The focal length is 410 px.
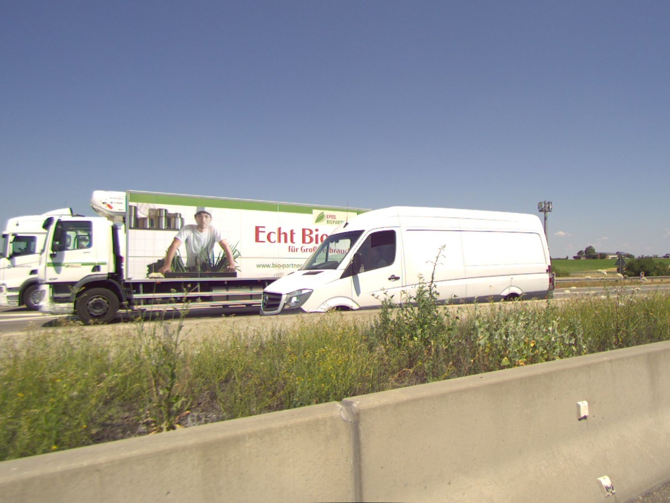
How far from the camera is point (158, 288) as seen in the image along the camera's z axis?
3.52m

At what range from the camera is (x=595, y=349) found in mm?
3399

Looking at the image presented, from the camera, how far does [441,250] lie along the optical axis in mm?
8142

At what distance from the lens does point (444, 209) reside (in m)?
8.45

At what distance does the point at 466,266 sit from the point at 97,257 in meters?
9.93

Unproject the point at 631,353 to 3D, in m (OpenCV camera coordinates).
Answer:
(2.22, 0.73, 2.94)

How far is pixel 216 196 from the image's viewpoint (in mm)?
13279

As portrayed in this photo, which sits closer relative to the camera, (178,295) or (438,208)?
(178,295)

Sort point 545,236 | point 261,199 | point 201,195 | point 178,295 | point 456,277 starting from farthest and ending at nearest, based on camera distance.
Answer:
point 261,199 → point 201,195 → point 545,236 → point 456,277 → point 178,295

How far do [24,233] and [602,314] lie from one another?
1929cm

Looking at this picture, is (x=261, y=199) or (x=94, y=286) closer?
(x=94, y=286)

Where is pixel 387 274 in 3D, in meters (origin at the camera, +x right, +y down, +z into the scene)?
(0.97, 0.41, 7.50)

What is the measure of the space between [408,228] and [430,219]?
1.92 ft

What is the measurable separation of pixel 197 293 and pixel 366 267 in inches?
312

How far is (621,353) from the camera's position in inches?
112

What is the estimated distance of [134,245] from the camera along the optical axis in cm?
1243

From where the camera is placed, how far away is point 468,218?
8.70 metres

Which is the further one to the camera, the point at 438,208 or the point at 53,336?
the point at 53,336

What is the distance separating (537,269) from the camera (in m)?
9.46

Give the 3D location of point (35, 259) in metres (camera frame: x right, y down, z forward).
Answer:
(-11.65, 0.29, 16.98)

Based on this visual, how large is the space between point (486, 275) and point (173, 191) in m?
9.29

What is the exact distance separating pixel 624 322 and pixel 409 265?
389 cm

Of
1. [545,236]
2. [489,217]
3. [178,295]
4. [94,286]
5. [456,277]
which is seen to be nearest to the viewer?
[178,295]
